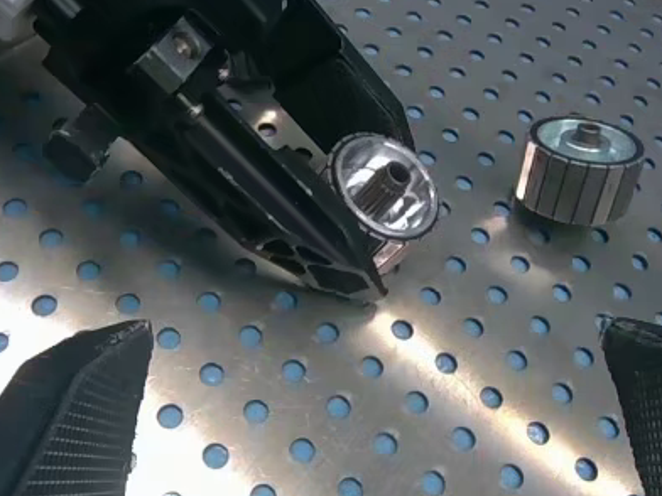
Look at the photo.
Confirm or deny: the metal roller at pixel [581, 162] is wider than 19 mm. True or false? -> True
